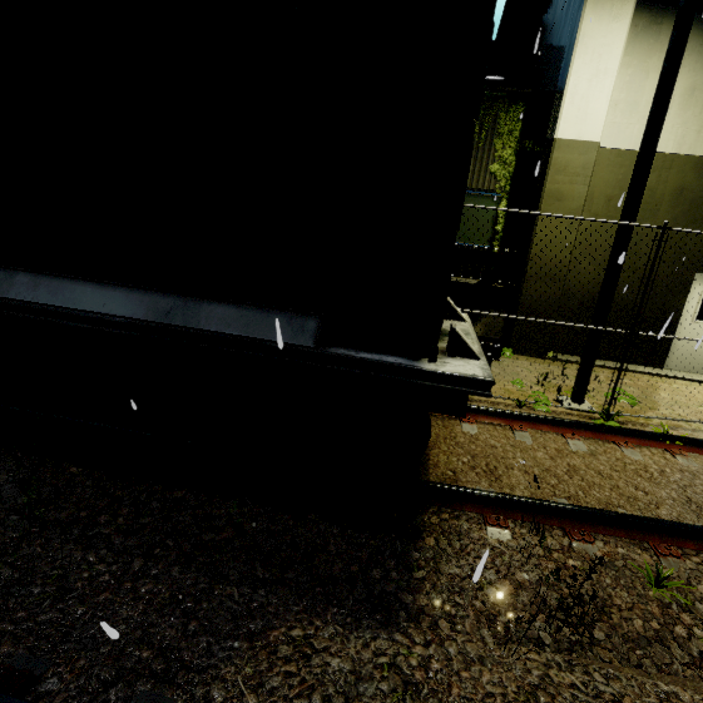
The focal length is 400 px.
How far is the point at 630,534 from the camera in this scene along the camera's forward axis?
11.4 ft

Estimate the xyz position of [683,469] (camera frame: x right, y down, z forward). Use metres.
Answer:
(4.17, 1.48, 4.85)

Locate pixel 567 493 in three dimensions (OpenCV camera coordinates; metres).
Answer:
(2.27, 1.49, 4.11)

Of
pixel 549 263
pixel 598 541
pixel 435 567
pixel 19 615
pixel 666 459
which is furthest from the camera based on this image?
pixel 549 263

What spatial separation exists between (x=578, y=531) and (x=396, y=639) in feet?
6.38

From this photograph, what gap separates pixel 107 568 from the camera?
2875mm

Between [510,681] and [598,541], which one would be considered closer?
[510,681]

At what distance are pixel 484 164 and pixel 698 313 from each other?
672 centimetres

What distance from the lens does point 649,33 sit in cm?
839

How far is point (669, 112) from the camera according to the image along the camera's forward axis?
8.65 meters

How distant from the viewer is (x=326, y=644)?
2.45m

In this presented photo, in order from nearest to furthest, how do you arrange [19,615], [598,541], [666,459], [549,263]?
1. [19,615]
2. [598,541]
3. [666,459]
4. [549,263]

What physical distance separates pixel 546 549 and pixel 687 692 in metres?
1.10

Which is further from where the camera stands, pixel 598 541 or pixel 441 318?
pixel 598 541

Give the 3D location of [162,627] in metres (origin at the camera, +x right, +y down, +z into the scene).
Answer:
(-1.12, 1.65, 2.45)

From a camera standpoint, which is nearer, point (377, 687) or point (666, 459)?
point (377, 687)

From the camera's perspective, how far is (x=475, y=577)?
1.60 m

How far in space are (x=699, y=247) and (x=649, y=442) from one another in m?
6.80

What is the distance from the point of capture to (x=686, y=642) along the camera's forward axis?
105 inches

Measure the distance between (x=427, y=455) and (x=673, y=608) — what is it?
2389mm

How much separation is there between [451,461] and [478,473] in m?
0.31

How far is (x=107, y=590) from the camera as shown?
105 inches

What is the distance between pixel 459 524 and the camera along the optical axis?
11.3 feet
